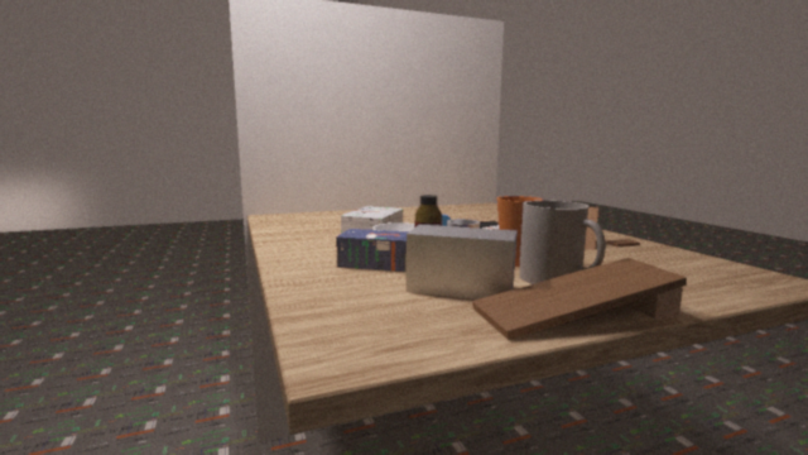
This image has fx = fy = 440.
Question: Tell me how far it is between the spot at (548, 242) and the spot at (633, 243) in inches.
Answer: 13.8

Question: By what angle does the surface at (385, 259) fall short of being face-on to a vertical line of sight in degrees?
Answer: 90

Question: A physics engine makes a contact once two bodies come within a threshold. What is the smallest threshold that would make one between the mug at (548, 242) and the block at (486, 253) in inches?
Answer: 1.2

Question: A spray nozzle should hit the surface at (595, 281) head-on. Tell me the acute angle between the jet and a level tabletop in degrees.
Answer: 80

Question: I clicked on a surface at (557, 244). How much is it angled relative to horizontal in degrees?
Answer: 90

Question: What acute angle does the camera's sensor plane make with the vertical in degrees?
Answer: 11

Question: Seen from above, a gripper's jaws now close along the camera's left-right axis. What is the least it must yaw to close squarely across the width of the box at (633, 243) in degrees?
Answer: 75

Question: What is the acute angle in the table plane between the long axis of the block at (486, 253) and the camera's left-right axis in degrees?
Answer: 17

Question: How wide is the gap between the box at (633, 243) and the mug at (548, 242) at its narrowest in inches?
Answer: 9.0

